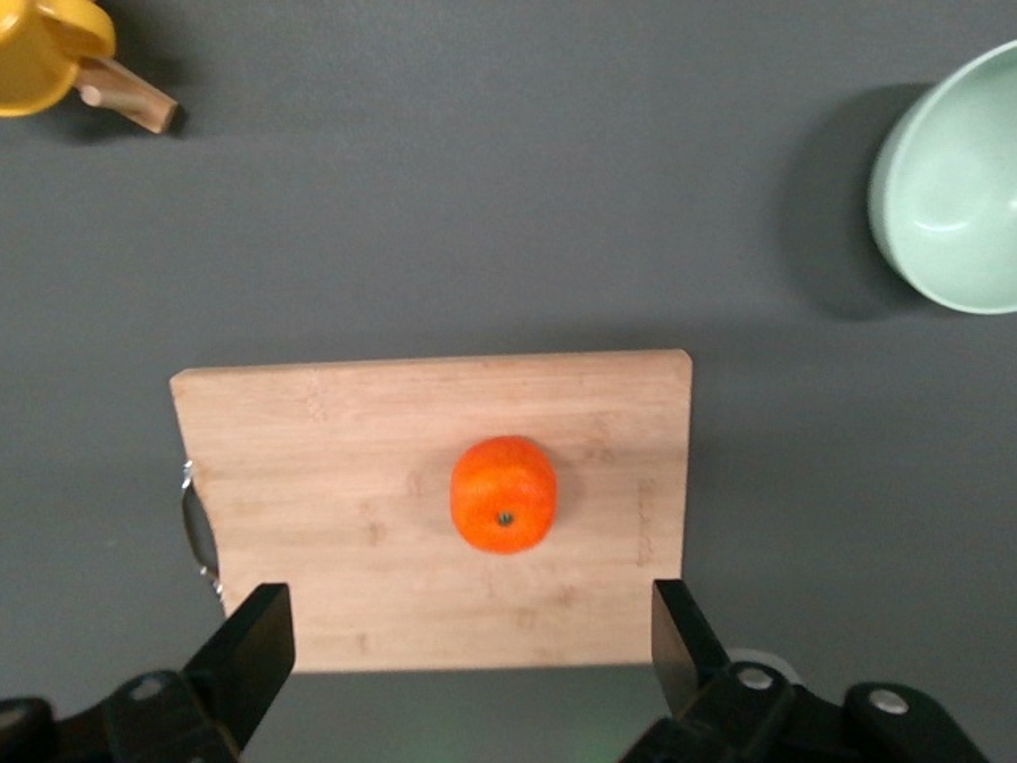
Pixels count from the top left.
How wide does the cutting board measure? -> 326 millimetres
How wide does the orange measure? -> 62 millimetres
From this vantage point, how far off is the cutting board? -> 409 millimetres
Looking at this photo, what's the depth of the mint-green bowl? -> 350 millimetres
